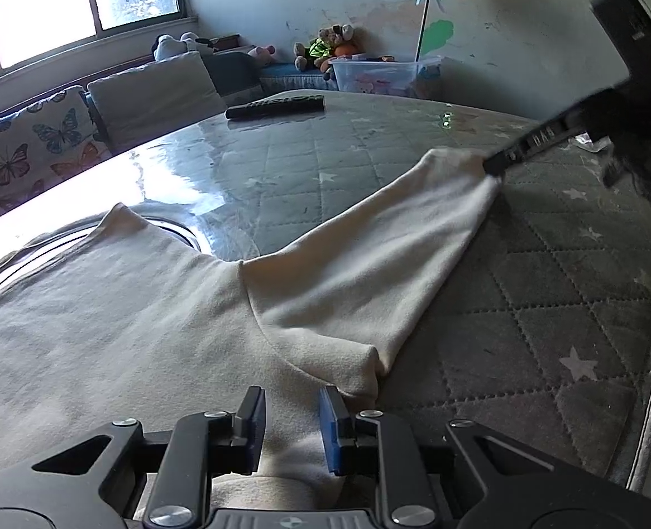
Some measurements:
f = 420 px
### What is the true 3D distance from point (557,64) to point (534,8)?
229 mm

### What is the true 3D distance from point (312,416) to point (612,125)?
234 mm

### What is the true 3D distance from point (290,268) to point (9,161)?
1702 mm

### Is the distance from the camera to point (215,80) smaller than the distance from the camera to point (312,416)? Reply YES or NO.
NO

